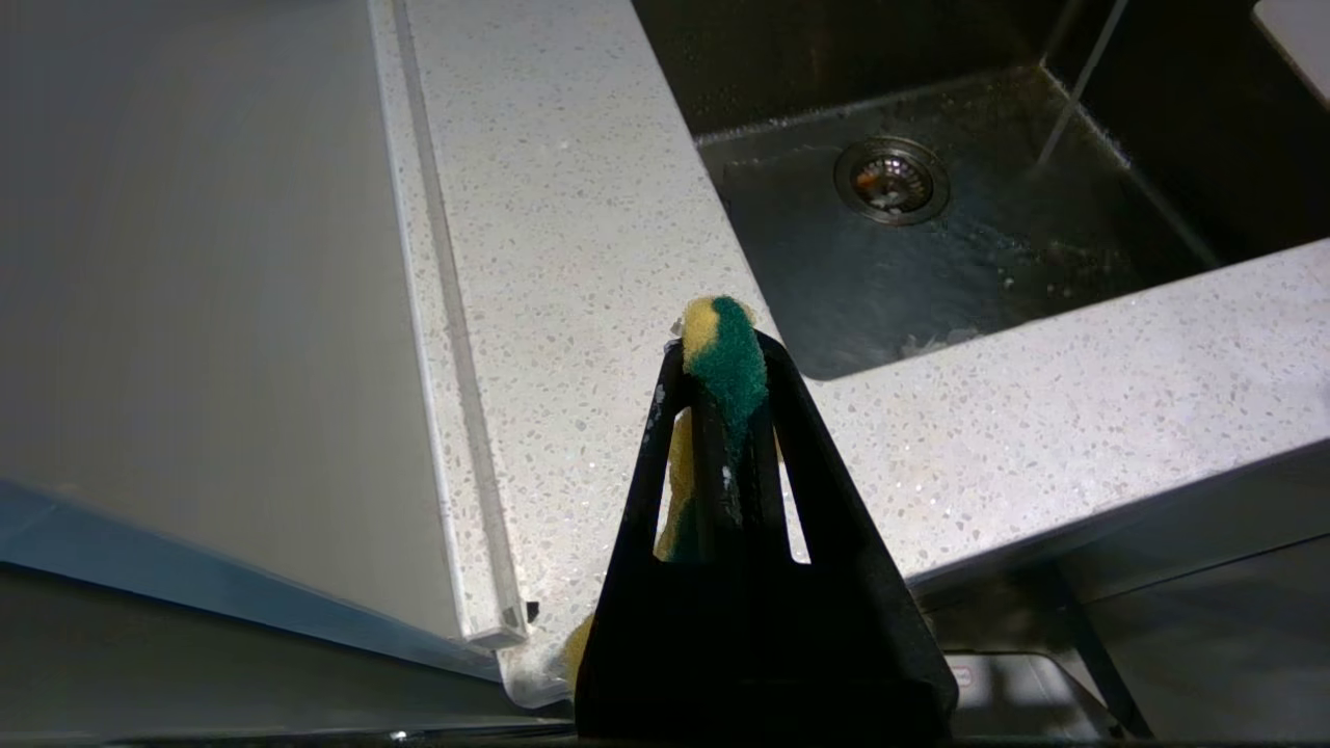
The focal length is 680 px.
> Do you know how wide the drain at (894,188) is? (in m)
About 0.117 meters.
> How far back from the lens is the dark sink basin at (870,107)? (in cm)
I'd estimate 73.3 centimeters.
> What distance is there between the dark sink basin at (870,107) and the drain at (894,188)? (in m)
Estimated: 0.107 meters.
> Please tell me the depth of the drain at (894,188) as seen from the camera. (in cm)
The drain at (894,188) sits about 69.6 centimeters away.
